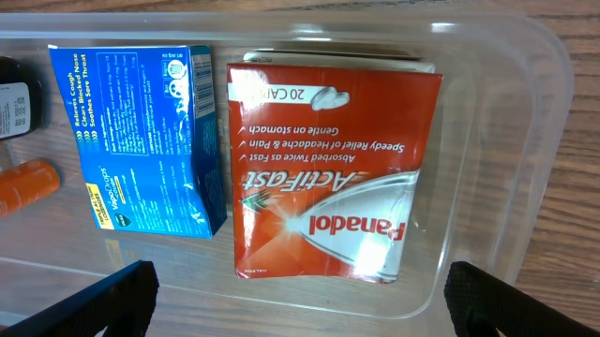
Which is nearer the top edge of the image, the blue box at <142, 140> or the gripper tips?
The blue box at <142, 140> is closer to the top edge than the gripper tips.
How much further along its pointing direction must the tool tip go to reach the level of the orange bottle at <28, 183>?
About 11.6 cm, forward only.
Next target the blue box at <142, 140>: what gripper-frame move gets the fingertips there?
Move 8.6 cm left, 1.5 cm up and 8.6 cm forward.
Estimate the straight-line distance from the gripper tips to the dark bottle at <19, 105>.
It's 21.5 cm.
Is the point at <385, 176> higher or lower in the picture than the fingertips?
In the picture, the point at <385, 176> appears higher than the fingertips.
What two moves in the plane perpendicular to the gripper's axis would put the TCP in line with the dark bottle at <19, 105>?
The alignment correction needed for the dark bottle at <19, 105> in the gripper's frame is 17.8 cm left and 2.7 cm up.
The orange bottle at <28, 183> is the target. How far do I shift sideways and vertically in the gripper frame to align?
The in-plane displacement from the gripper axis to the orange bottle at <28, 183> amounts to 19.1 cm left and 2.8 cm down.
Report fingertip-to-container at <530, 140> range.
Close to 15.5 cm.
